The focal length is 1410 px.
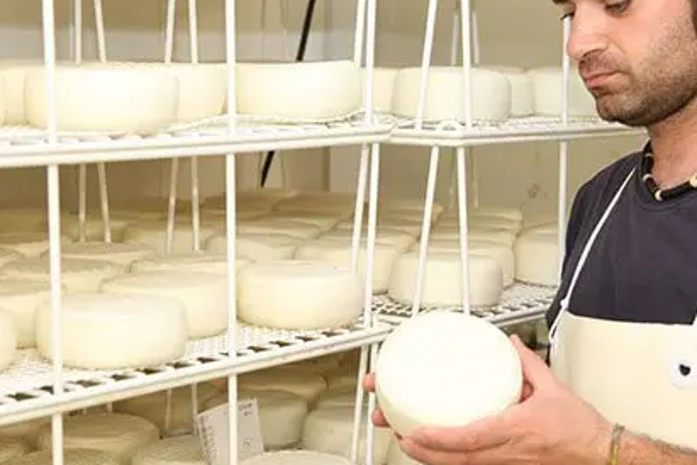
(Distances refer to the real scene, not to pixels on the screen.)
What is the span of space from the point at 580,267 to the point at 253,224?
994 millimetres

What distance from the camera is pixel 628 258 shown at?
1.74 meters

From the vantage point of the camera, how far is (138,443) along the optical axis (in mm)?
2303

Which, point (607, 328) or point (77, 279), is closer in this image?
point (607, 328)

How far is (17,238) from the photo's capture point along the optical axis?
2456mm

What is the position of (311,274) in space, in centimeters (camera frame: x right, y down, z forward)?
(-6, 6, 212)

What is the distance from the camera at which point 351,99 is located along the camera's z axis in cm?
218

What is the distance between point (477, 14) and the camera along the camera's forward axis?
13.2 ft

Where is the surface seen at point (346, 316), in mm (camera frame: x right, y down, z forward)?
(-2, 126, 2121)

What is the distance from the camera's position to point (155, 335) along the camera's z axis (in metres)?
1.83

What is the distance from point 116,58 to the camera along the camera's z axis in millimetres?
3157

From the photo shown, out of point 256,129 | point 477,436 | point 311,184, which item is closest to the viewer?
point 477,436

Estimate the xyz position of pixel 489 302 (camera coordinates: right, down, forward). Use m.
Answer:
(0.24, 0.12, 2.40)

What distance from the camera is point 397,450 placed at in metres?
2.40

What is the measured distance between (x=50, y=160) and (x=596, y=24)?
2.18ft

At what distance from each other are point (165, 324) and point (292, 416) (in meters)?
0.72

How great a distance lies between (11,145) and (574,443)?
2.34 ft

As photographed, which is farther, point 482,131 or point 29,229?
point 29,229

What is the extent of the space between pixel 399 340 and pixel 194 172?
0.77 metres

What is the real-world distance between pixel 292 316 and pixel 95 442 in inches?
17.6

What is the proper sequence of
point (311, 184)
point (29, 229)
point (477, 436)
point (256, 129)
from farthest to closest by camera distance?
point (311, 184), point (29, 229), point (256, 129), point (477, 436)

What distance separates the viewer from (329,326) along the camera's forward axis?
2104 millimetres

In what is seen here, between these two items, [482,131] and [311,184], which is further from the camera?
[311,184]
